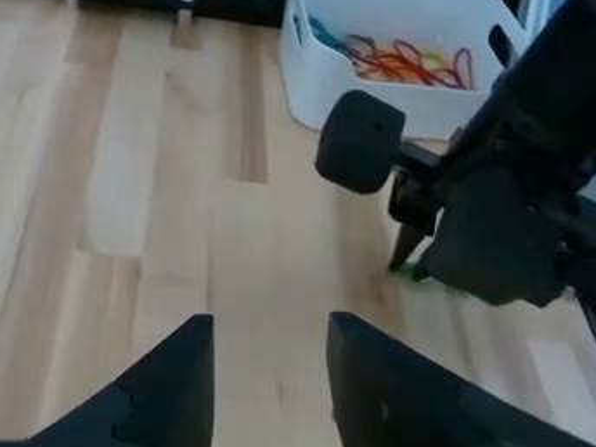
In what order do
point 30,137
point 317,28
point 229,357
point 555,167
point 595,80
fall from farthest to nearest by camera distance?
point 317,28
point 30,137
point 229,357
point 555,167
point 595,80

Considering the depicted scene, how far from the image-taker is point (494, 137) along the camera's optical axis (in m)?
0.292

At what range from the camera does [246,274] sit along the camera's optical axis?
377mm

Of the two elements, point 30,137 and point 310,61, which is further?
point 310,61

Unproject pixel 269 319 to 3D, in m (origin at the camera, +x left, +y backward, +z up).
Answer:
(0.019, -0.360, -0.062)

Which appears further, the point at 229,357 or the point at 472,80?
the point at 472,80

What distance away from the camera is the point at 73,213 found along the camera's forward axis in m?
0.369

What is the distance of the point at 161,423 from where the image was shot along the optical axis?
0.204 ft

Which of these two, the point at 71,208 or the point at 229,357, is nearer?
the point at 229,357

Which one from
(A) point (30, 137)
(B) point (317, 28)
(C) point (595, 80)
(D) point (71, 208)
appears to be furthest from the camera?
(B) point (317, 28)

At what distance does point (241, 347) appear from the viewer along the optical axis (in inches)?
13.46

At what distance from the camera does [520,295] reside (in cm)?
28.7

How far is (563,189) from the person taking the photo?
0.297 m

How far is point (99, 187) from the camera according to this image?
38.9 centimetres

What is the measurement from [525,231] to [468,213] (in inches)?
1.05

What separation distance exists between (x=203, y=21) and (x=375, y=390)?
0.532 m

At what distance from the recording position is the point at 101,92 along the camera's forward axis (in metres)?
0.452

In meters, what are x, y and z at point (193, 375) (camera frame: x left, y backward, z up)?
(0.015, -0.077, -0.021)

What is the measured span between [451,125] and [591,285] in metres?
0.221

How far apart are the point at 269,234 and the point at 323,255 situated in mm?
41

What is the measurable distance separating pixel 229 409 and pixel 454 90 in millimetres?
312

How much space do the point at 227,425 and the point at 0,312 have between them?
0.490 ft

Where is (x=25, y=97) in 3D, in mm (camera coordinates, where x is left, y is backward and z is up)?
(218, -426, 101)
